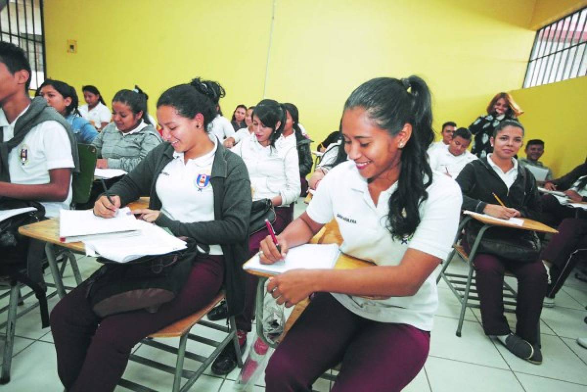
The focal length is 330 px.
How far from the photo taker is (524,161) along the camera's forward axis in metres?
5.03

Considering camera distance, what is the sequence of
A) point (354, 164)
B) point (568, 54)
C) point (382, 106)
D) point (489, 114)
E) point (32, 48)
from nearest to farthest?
point (382, 106)
point (354, 164)
point (489, 114)
point (568, 54)
point (32, 48)

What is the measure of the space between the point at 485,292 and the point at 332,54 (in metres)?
5.49

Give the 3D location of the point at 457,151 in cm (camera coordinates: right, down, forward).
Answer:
(197, -54, 396)

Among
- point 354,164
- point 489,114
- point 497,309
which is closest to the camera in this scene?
point 354,164

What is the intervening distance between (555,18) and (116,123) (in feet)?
23.3

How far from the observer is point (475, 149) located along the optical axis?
4.75 m

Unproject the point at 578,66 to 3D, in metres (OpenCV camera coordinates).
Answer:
(4.47, -2.03, 5.16)

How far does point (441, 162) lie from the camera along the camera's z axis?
160 inches

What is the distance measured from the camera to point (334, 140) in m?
3.98

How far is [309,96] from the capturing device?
6578 millimetres

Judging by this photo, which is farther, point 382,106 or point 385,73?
point 385,73

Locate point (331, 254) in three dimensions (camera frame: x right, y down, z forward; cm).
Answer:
(13, 20, 111)

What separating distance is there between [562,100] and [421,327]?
5.85 metres

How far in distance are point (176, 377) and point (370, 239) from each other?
89 cm

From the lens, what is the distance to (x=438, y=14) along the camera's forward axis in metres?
6.20

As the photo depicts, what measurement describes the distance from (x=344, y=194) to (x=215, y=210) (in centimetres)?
59

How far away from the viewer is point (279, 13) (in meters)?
6.32

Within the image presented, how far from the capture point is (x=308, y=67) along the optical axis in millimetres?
6473

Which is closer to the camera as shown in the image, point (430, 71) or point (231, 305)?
point (231, 305)

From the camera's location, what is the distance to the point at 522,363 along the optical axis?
6.53 ft

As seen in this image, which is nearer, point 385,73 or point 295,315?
point 295,315

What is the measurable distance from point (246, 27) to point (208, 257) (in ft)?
20.2
